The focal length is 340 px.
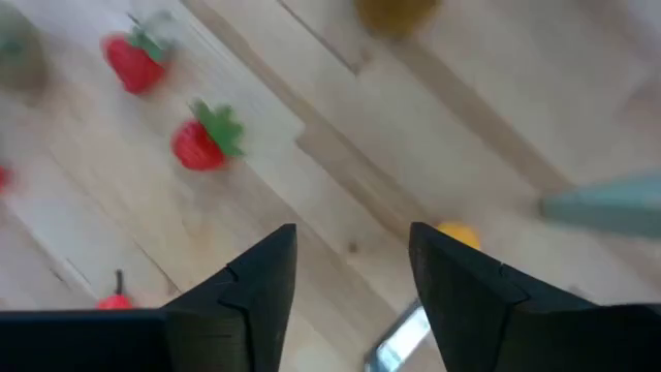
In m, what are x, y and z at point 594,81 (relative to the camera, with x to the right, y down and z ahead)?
(0.158, -0.061, 0.198)

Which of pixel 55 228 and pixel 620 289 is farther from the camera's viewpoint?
pixel 55 228

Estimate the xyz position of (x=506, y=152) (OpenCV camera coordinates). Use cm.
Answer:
(10.7, -1.9, 20.1)

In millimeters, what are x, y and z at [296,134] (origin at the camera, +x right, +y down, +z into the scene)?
(-20, -30, 209)

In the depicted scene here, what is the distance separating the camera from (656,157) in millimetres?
195

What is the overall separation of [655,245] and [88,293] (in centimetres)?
34.8

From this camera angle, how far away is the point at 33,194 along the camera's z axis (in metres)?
0.220

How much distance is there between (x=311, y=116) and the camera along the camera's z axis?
8.22 inches

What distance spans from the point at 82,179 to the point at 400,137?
207 mm

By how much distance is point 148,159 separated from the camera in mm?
215

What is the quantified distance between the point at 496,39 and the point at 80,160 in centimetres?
27.5

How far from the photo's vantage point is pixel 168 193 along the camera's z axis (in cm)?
21.4

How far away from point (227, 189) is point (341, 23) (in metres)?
0.126

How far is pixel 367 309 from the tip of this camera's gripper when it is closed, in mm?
113

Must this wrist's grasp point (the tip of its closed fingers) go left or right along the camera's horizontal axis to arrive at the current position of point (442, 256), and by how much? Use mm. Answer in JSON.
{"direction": "right", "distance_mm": 17}

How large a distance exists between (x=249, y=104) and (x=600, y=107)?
0.694ft

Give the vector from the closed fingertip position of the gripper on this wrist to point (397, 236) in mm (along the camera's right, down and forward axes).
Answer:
(31, 13, 95)

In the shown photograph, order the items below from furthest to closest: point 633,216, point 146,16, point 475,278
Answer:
point 146,16
point 633,216
point 475,278

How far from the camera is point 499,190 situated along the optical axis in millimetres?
201

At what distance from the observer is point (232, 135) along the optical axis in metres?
0.196

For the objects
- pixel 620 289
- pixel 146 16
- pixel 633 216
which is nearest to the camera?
pixel 633 216

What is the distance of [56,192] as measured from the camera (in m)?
0.219

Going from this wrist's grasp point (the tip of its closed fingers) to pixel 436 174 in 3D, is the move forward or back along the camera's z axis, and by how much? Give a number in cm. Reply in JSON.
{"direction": "forward", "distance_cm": 9.4}

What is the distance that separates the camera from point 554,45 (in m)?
0.200

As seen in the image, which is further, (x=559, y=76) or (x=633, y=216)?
(x=559, y=76)

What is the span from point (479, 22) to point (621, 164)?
0.119 m

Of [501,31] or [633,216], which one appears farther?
[501,31]
